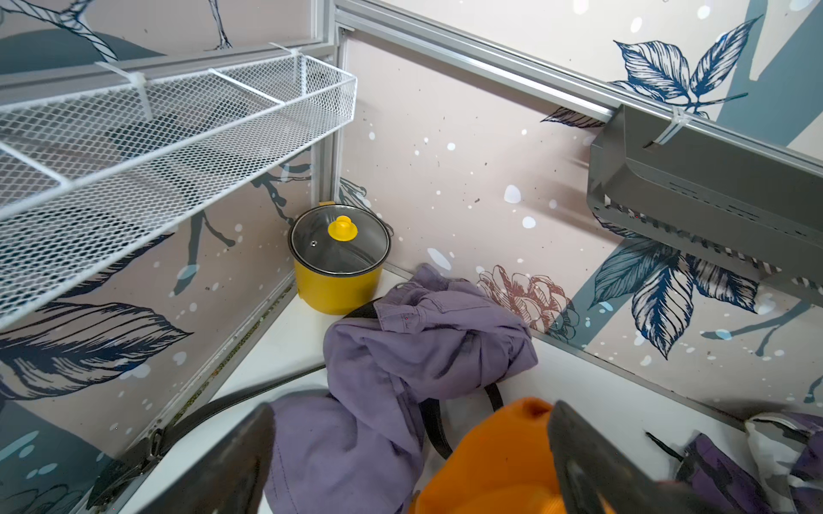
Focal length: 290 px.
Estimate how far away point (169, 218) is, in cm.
19.9
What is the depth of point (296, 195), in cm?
54.8
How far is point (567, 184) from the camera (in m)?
0.476
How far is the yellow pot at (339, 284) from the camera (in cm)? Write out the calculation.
Real size ≈ 18.9 cm
Edge pixels: (315, 309), (351, 206)
Apparent size = √((351 - 315)² + (309 - 206)²) = 109 px
Distance from the camera = focal length · real size / apparent size = 290 · 18.9 / 109 = 50.3 cm
